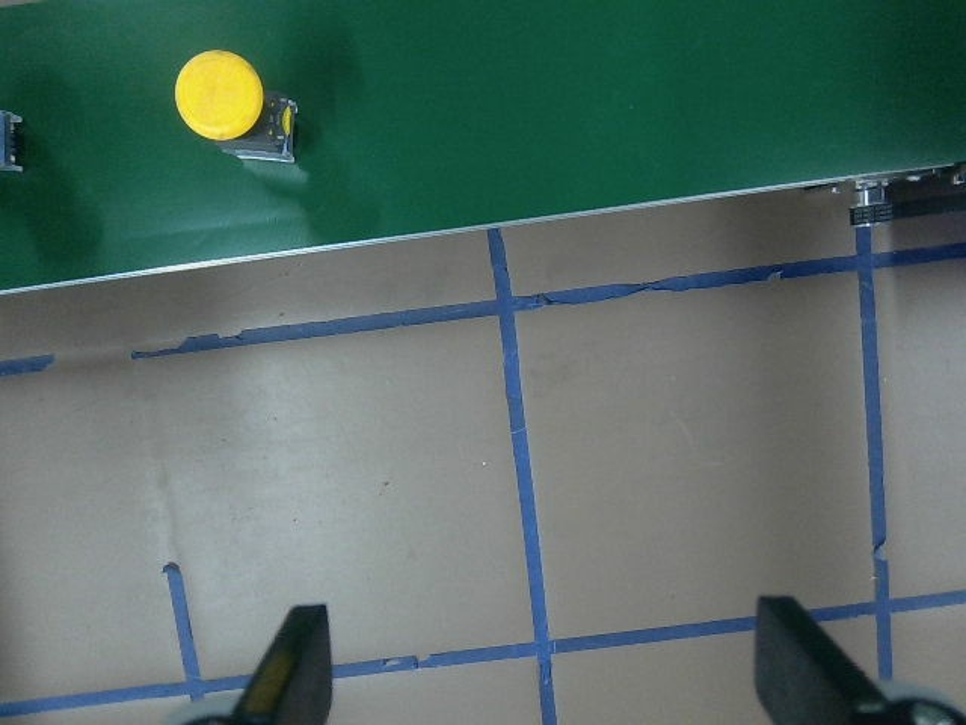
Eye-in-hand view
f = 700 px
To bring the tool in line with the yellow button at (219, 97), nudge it left.
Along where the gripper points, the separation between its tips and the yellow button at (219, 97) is 18 cm.
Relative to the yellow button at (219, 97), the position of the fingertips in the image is lower.
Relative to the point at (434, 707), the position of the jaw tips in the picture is higher.
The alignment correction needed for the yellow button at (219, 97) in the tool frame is 14 cm to the left and 16 cm up.
